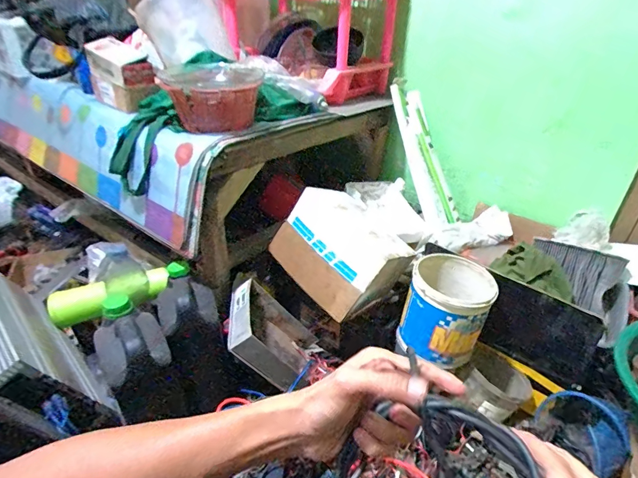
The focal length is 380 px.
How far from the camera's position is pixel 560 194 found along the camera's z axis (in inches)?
45.23

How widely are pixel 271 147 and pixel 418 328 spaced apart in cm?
52.0

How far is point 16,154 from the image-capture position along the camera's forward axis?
141.7cm

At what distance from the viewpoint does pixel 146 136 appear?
2.747 ft

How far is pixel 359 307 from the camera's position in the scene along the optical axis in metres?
0.857

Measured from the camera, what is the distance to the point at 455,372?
2.896ft

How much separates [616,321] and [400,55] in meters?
0.920

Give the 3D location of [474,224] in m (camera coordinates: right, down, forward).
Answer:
(0.474, -0.044, 1.129)

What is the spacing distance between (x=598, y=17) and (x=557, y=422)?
101.7 cm

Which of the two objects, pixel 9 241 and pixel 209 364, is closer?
pixel 209 364

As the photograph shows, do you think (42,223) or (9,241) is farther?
(42,223)

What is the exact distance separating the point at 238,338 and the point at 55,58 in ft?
3.220

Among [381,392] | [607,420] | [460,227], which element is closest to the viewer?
[381,392]

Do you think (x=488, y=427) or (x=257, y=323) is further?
(x=257, y=323)

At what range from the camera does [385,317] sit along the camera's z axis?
100.7 centimetres

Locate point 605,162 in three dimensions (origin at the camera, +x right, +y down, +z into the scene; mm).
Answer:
(838, -224, 1061)

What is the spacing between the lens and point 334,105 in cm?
104.8

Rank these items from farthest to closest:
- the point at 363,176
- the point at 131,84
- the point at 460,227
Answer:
the point at 363,176
the point at 460,227
the point at 131,84

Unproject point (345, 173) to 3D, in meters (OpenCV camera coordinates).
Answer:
(0.088, -0.206, 1.203)

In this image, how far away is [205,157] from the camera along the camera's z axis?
0.761 m

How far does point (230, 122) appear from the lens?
0.838 m

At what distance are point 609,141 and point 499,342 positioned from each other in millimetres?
676

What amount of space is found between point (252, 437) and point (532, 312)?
0.781m
